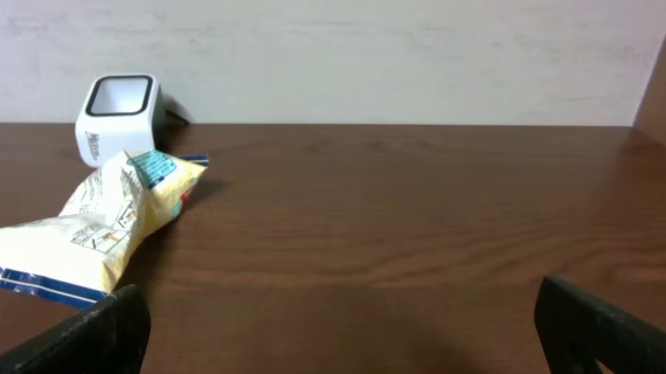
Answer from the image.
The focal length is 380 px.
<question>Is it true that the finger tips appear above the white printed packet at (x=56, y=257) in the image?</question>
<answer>no</answer>
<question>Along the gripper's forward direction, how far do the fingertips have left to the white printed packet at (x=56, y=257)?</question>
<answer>about 14.4 cm</answer>
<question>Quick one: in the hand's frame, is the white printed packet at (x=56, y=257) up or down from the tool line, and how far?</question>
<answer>8.9 cm down</answer>
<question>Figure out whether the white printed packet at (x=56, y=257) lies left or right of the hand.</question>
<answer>left</answer>
